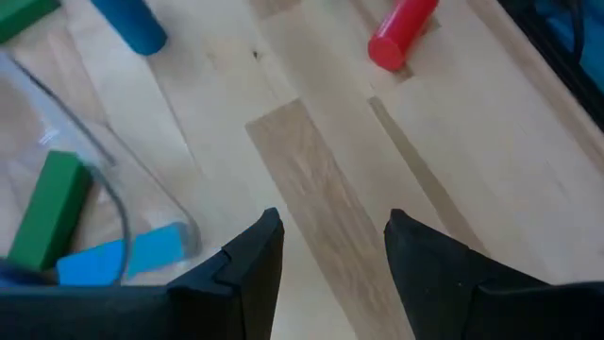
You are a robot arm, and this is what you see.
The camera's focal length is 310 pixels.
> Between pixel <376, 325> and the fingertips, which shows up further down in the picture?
In the picture, pixel <376, 325> appears further down.
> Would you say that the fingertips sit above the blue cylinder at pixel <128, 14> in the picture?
No.
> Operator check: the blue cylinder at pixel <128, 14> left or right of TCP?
Measured against the claw, the blue cylinder at pixel <128, 14> lies left.
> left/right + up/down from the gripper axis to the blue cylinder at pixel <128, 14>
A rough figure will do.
The alignment correction needed for the blue cylinder at pixel <128, 14> in the end effector's frame is 0.13 meters left and 0.09 meters up.
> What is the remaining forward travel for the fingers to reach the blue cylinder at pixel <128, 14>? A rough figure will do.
The remaining forward travel before the fingers are even with the blue cylinder at pixel <128, 14> is 0.12 meters.
